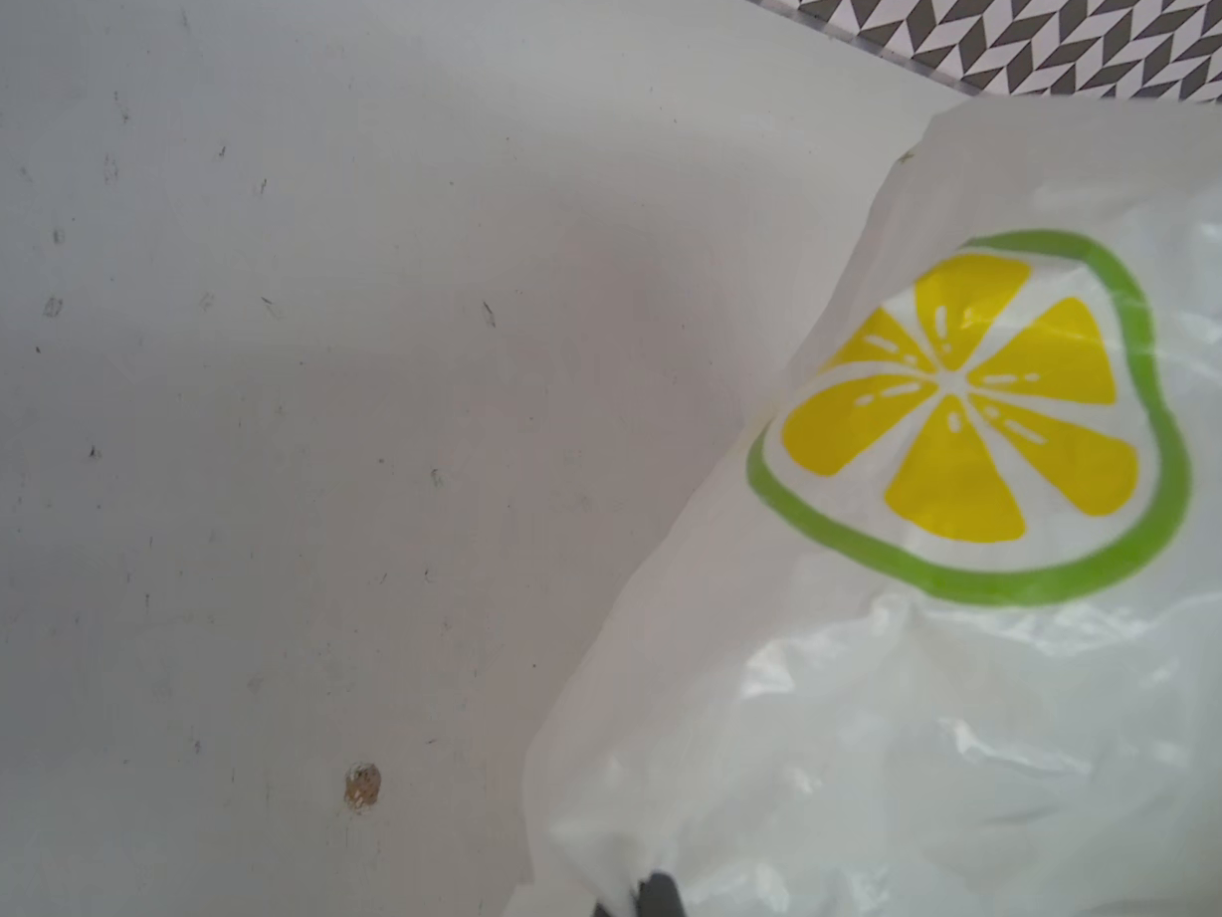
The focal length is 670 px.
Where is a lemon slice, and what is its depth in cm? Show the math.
Location: (977, 450)
Opposite edges: (886, 573), (1141, 293)
Size in the image = √((1141 − 886)² + (573 − 293)²) = 379 px
Real size ≈ 5.5 cm
Distance from the camera = focal length × real size / size in the image = 670 × 5.5 / 379 = 9.7 cm
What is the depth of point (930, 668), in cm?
9.9
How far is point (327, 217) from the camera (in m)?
0.244
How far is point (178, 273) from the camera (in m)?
0.217
